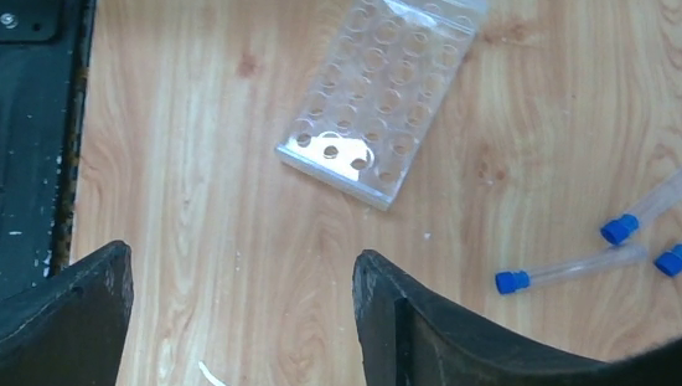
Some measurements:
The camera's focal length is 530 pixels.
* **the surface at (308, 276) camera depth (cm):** 34
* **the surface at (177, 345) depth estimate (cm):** 33
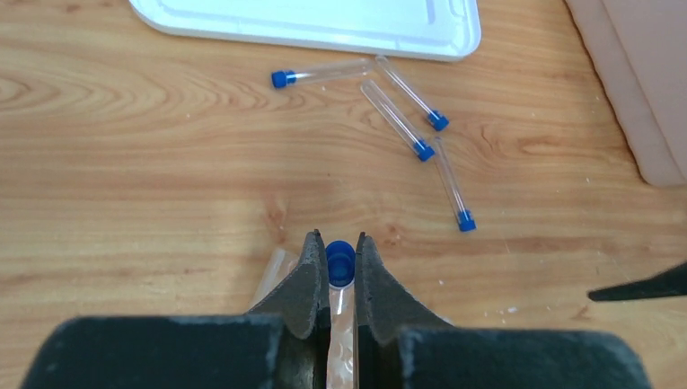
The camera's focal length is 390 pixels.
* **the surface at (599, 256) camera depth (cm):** 36
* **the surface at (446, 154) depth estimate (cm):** 34
